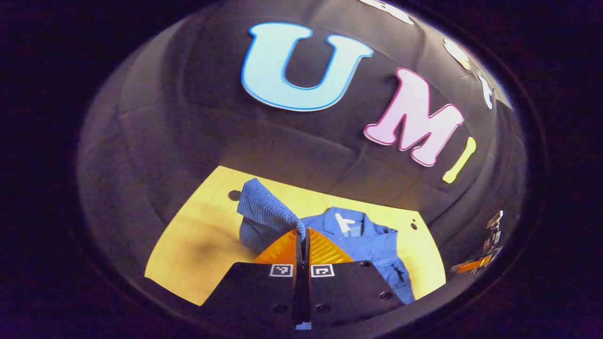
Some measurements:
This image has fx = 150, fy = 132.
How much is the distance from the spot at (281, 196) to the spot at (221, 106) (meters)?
The 3D distance between the spot at (281, 196) and the spot at (221, 106) comes to 0.384 m.
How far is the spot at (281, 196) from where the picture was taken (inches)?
The z-distance from the camera to the spot at (281, 196) is 20.3 in.
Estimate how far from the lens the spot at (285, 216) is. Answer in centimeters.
From the lens, the spot at (285, 216) is about 14.9 cm away.
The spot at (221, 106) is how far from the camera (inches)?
The camera is separated from the spot at (221, 106) by 13.7 in.
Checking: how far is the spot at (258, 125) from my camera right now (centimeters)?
The spot at (258, 125) sits 39.7 cm from the camera.
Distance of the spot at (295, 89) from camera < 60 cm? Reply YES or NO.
YES
